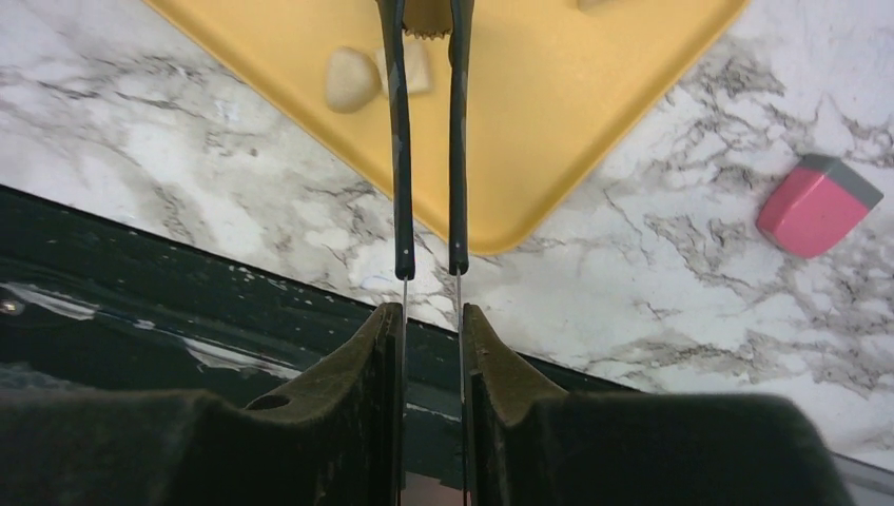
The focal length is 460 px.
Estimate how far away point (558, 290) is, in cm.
29.7
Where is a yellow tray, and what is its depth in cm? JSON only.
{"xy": [572, 71], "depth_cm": 24.6}
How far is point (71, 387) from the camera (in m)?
0.314
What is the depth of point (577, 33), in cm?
24.0
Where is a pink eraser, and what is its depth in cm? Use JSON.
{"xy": [823, 197], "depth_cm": 25.4}
